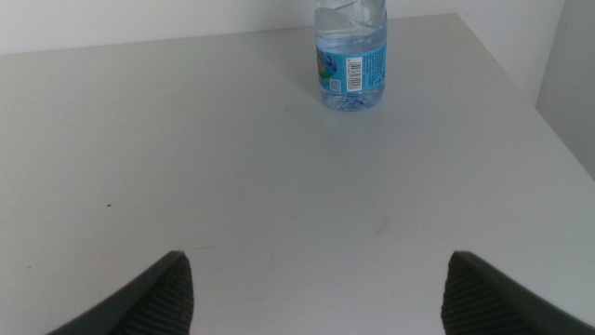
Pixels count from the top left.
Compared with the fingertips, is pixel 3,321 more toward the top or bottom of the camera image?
Bottom.
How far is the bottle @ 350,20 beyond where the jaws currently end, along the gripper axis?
Approximately 28.1 cm.
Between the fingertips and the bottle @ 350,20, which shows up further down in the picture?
The fingertips.
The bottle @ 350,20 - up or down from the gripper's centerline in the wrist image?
Up.
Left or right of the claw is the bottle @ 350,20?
Right.
